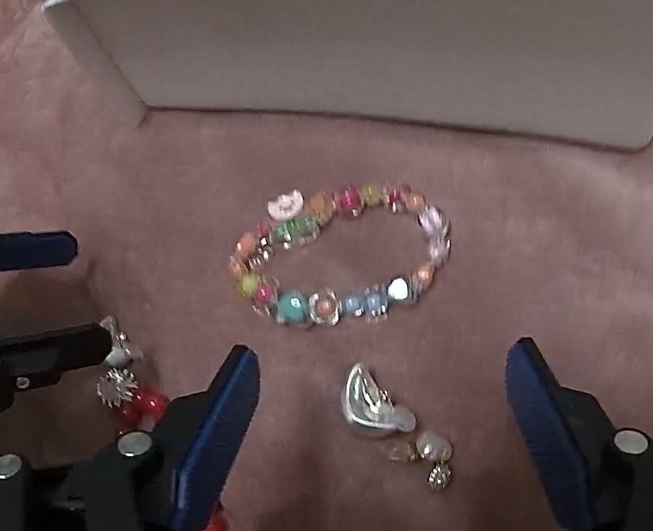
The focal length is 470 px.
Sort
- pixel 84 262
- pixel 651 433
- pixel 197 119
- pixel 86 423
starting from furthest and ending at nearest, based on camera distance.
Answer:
pixel 197 119
pixel 84 262
pixel 86 423
pixel 651 433

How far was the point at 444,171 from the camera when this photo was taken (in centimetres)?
18.3

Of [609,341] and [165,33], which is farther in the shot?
[165,33]

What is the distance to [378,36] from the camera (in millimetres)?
159

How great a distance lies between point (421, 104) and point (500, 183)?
48 millimetres

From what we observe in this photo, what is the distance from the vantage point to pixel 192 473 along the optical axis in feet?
0.25

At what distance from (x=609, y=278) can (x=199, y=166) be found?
19.2 centimetres

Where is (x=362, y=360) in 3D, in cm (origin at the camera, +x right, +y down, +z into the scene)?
(1.2, 3.3, 16.0)

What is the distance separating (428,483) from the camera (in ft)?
0.43

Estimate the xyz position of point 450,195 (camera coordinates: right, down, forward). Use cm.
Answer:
(4.8, -2.7, 17.6)

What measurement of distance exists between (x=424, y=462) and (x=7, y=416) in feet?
0.69

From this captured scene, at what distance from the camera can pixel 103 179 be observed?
0.834ft

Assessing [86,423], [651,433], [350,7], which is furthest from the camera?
[86,423]

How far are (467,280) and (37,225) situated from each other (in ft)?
0.84

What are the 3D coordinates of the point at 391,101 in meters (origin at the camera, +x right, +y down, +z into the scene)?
(0.027, -0.070, 0.191)

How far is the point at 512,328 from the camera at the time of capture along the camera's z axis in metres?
0.14

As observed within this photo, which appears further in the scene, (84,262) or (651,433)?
(84,262)

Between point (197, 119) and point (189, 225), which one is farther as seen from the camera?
point (197, 119)

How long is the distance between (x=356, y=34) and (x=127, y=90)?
16.4 cm

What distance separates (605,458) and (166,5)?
221 mm

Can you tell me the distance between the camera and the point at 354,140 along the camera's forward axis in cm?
20.4

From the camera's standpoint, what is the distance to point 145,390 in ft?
0.60

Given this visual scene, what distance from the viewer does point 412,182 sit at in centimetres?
18.5
